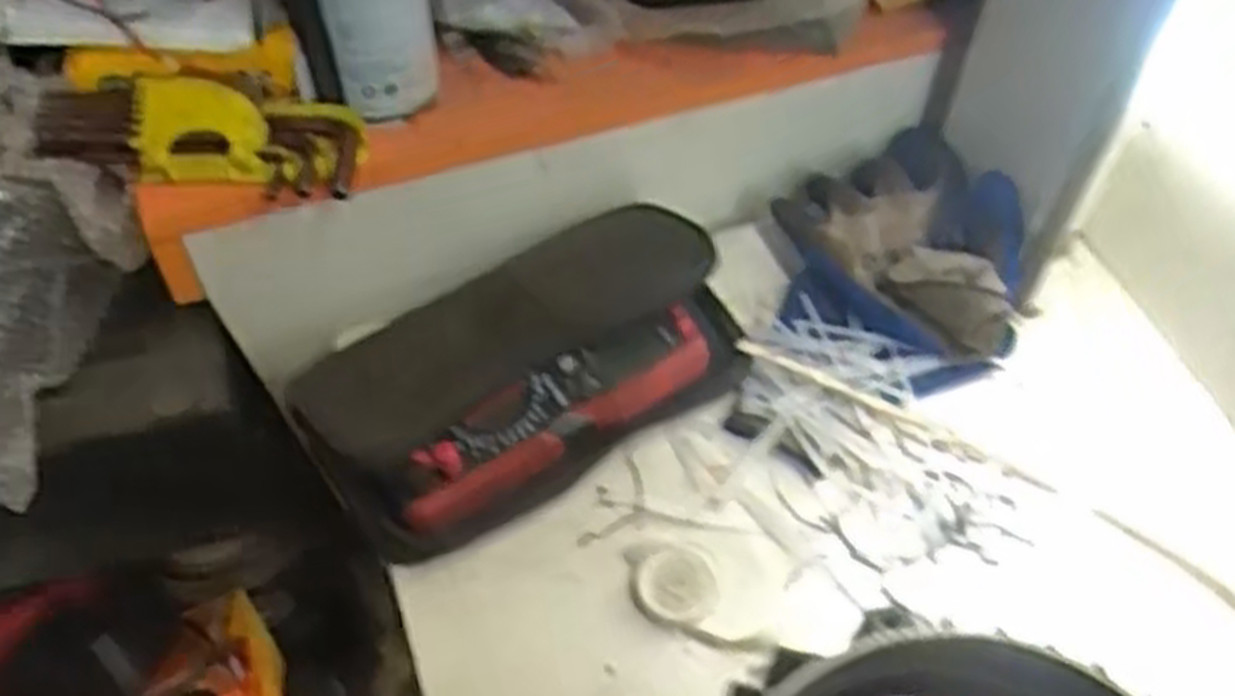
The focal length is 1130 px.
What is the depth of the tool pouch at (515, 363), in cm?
61.4
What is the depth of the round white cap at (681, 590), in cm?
57.4
